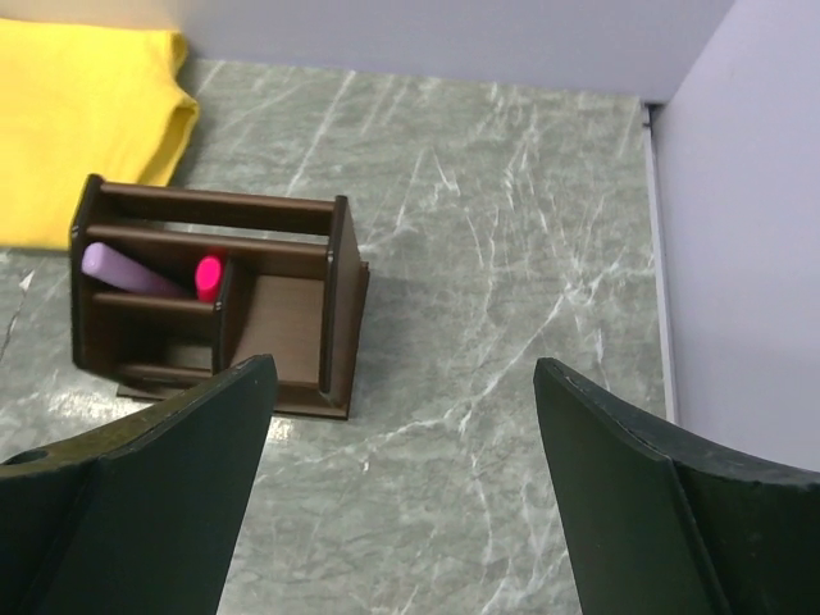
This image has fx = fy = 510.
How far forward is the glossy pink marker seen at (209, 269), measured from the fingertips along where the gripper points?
16.3 cm

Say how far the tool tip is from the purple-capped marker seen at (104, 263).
29.0 cm

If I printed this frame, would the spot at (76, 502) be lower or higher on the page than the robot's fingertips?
lower

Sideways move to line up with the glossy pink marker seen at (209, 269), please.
left 14.4 cm

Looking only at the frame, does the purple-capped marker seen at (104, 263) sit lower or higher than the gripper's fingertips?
higher

